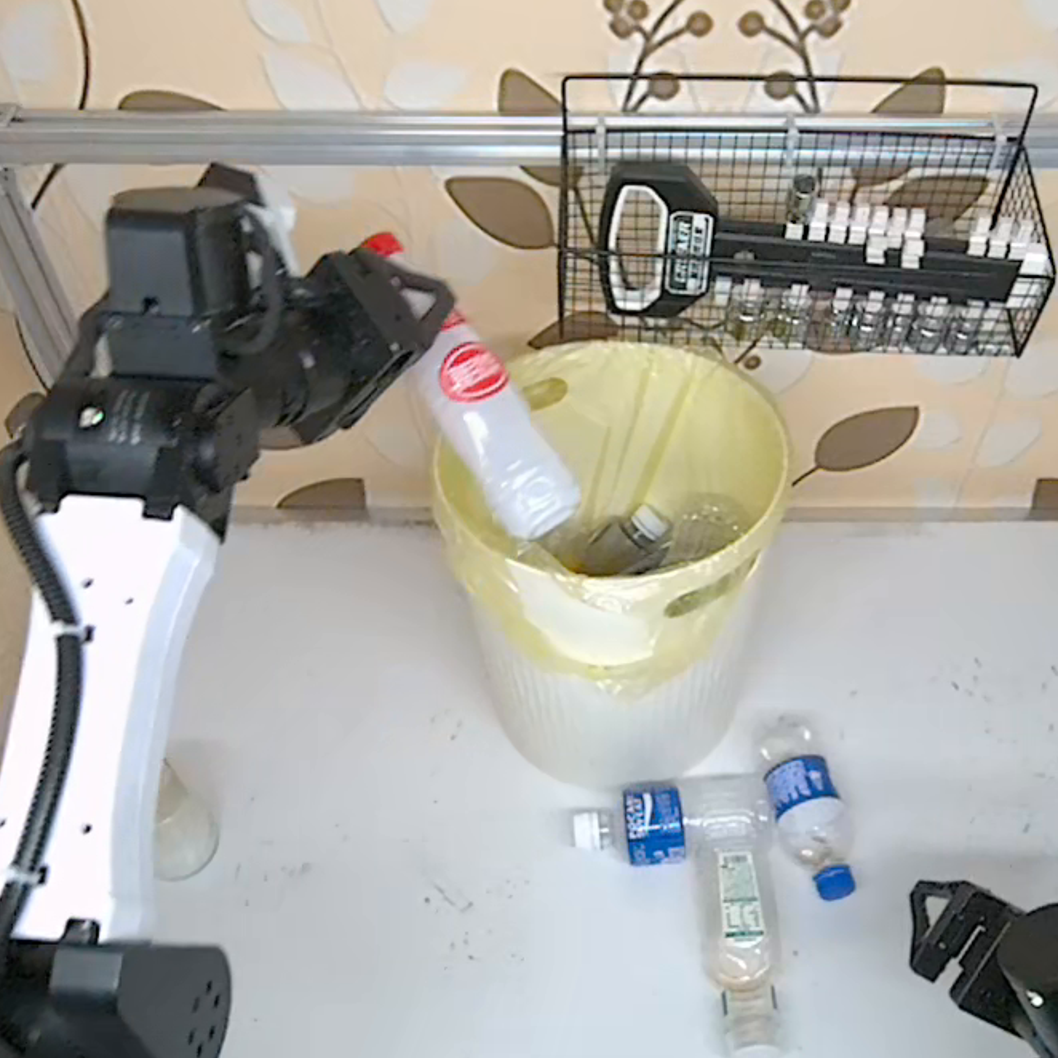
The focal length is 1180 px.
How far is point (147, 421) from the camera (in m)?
0.497
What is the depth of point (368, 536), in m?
1.220
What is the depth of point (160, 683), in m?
0.473
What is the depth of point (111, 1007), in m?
0.436
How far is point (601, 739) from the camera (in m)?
1.022
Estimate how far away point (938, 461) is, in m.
1.211
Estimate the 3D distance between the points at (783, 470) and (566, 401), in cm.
21.8
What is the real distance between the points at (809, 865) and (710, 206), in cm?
51.5
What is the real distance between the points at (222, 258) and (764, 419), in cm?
45.7
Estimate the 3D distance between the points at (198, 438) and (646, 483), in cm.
57.0
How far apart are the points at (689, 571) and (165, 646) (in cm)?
38.8
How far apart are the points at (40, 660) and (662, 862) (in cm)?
57.0
